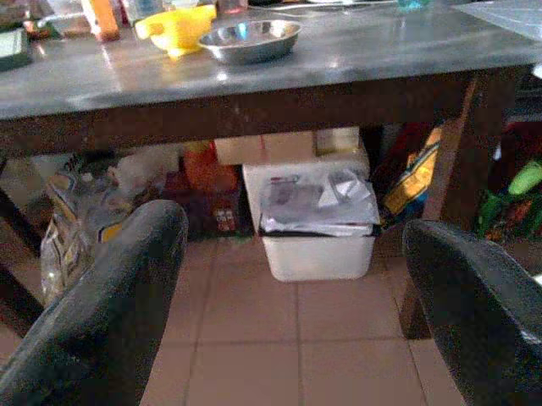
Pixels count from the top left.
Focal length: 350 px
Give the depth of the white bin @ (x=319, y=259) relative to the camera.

99.1 centimetres

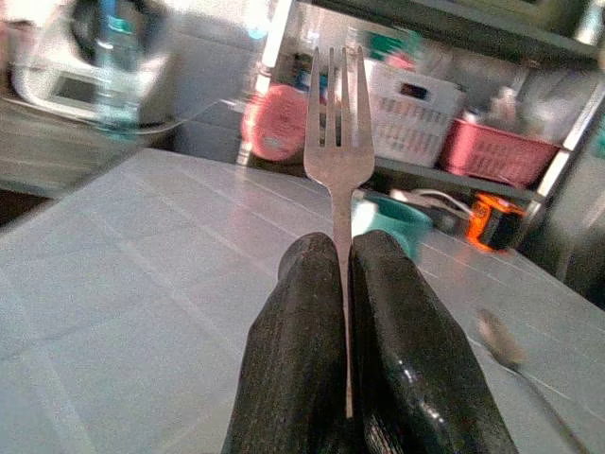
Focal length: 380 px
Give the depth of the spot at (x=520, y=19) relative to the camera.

90.9 centimetres

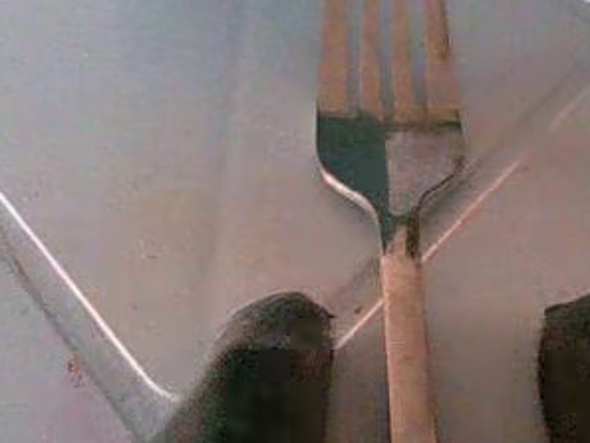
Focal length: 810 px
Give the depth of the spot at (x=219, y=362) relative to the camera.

9.0 centimetres

